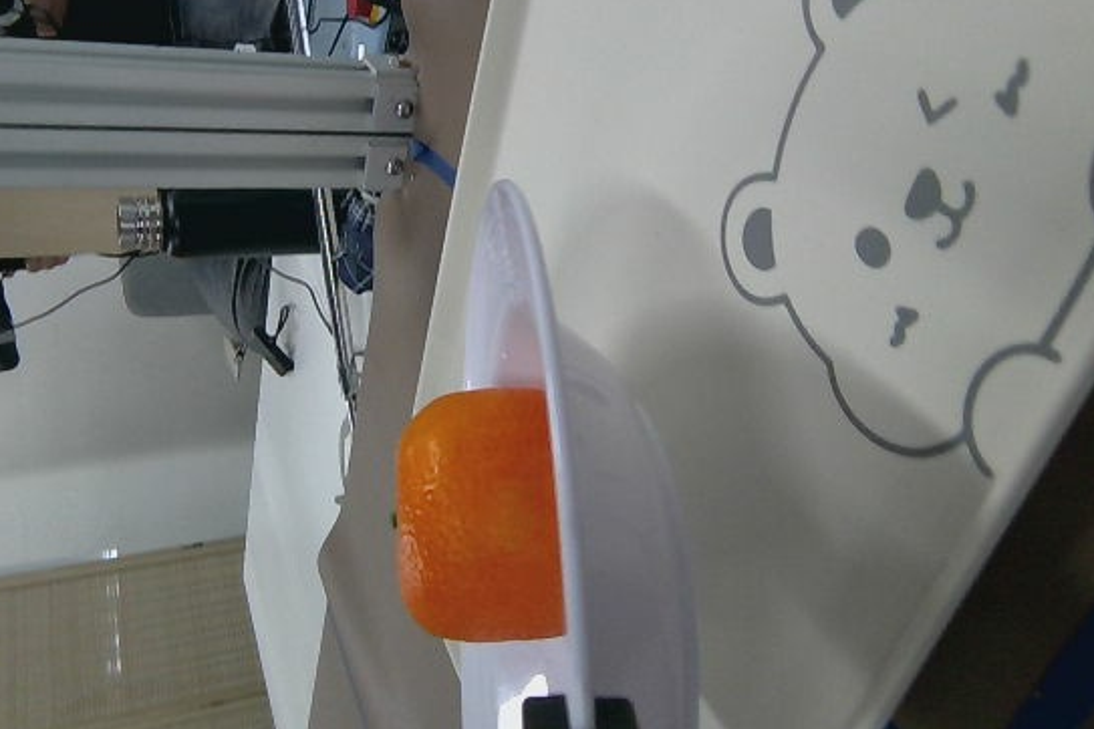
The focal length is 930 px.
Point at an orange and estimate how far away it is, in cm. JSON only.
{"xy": [478, 480], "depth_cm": 21.9}
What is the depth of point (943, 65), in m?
0.192
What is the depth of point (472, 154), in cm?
39.7
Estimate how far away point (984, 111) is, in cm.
18.4
